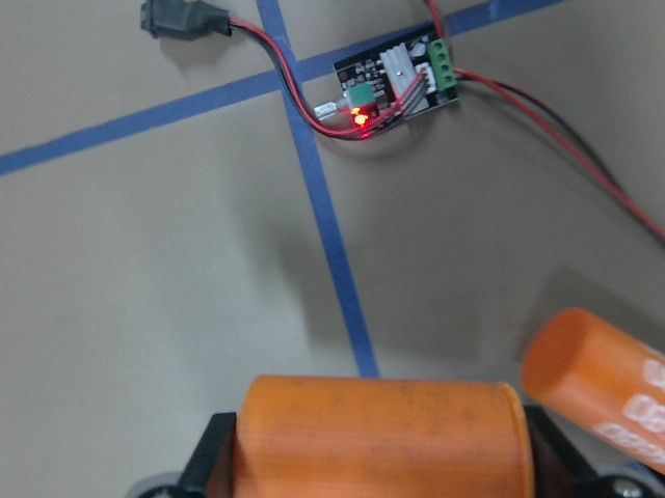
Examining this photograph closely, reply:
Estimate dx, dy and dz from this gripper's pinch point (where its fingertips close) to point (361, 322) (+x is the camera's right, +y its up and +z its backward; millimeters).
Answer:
(1, 21, -83)

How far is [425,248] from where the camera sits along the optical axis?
238 mm

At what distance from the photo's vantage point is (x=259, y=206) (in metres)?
0.239

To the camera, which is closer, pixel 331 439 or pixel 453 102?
pixel 331 439

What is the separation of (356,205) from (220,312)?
0.289 ft

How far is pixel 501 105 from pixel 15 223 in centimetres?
24.9

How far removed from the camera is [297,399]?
5.58 inches

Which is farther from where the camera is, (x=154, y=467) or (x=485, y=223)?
(x=154, y=467)

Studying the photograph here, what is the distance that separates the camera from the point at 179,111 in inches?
9.29

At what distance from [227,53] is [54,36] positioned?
0.086m

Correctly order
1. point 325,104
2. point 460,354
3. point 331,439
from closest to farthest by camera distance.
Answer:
point 331,439 → point 325,104 → point 460,354

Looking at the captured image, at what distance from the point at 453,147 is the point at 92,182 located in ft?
0.588

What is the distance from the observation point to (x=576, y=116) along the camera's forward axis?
0.228 meters

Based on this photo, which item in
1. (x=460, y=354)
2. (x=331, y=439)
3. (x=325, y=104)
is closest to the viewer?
(x=331, y=439)

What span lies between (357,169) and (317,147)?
0.074 feet

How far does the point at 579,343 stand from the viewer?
7.96 inches

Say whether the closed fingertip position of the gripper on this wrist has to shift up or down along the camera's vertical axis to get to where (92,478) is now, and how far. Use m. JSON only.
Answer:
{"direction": "down", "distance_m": 0.067}

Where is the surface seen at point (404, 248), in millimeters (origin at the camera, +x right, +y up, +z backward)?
(34, 1, -239)

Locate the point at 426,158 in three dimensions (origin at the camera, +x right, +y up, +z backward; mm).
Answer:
(44, 45, -233)

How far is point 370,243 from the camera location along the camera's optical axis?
239mm

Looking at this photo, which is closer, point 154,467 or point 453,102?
point 453,102

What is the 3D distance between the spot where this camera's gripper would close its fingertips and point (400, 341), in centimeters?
8.7

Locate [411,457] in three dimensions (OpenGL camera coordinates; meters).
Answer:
(0.021, -0.056, -0.130)

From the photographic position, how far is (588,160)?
229 millimetres

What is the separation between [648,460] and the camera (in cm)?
20.5

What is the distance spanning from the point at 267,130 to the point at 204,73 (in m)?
0.041

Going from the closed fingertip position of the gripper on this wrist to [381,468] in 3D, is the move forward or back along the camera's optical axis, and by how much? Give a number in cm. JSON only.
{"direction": "back", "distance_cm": 3.0}
